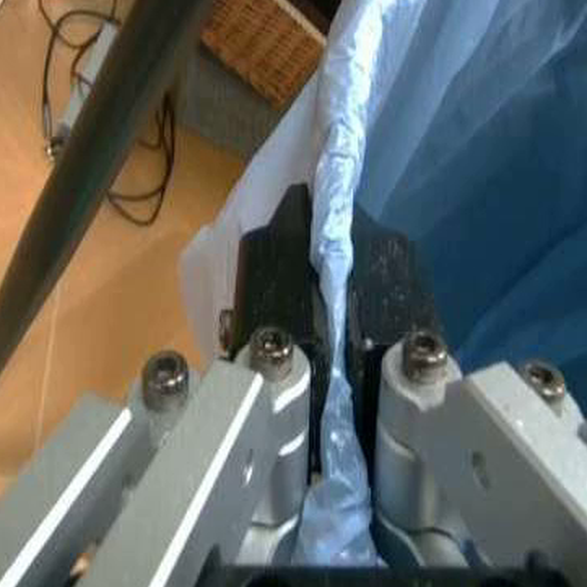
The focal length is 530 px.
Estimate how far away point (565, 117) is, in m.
0.186
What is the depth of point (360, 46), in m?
0.110
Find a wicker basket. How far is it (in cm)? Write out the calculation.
Position in the image: (262, 36)
Opposite edges: (231, 69), (291, 3)
Span in the image = sqrt((291 - 231)^2 + (69 - 3)^2) = 89 px
Real span: about 17.9 cm
Distance from the camera = focal length * real span / span in the image = 530 * 17.9 / 89 = 106.6 cm
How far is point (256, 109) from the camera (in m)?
1.178
